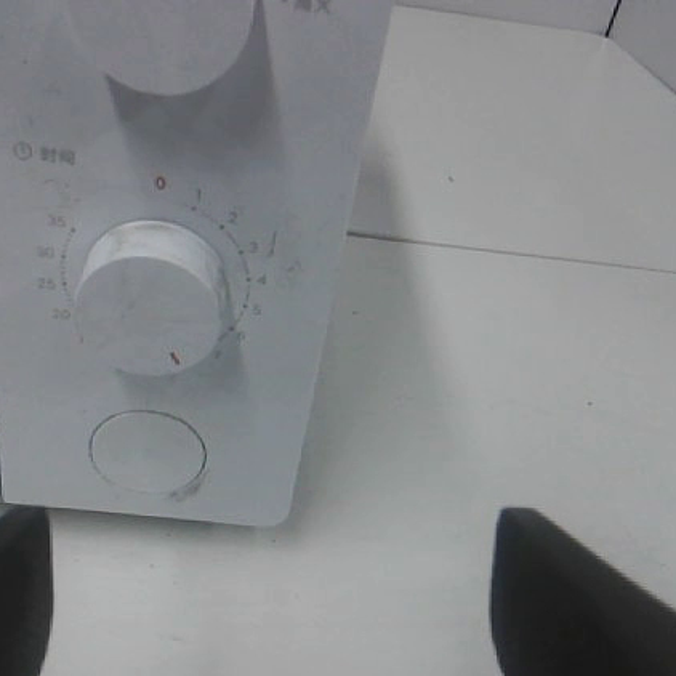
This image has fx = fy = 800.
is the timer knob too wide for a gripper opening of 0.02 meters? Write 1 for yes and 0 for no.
1

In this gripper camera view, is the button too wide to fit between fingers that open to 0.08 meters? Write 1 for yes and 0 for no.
0

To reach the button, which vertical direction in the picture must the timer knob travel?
Down.

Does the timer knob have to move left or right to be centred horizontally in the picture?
Right.

